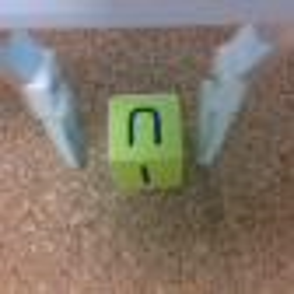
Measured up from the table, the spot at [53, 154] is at zero inches.
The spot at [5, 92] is zero inches above the table.
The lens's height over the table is seven inches.
